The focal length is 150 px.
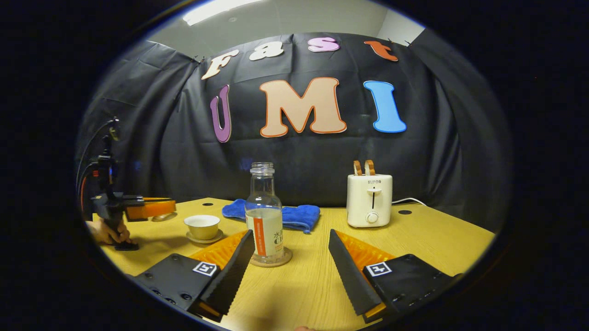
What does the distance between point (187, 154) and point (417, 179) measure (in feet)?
4.509

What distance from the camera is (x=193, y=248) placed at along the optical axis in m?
0.231

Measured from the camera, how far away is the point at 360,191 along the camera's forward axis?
393 mm

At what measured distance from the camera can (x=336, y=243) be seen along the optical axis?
117 millimetres

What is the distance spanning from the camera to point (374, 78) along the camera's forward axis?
0.544m

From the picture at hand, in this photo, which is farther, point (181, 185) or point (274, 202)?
point (181, 185)

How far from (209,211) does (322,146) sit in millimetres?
582

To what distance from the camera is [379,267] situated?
0.197ft

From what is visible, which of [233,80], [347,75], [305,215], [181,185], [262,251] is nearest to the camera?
[262,251]

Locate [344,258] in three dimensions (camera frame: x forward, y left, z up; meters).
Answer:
(0.090, -0.038, -0.078)

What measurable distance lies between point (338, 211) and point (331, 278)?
16.99 inches

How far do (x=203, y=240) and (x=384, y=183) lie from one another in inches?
19.75

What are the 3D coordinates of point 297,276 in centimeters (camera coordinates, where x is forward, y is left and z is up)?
(19.0, -0.3, -20.9)

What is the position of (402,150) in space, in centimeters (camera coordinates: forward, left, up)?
(54.2, -49.3, 10.0)

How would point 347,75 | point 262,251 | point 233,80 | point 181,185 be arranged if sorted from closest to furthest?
point 262,251
point 347,75
point 233,80
point 181,185

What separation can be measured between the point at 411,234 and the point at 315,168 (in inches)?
18.81

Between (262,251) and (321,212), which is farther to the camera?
(321,212)

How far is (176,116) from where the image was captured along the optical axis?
0.831 meters

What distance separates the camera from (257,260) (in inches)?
8.80

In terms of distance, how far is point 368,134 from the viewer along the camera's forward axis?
0.576 meters

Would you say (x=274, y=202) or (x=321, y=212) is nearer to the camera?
(x=274, y=202)

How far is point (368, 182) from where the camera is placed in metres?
0.382

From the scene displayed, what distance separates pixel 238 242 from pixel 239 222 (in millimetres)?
393
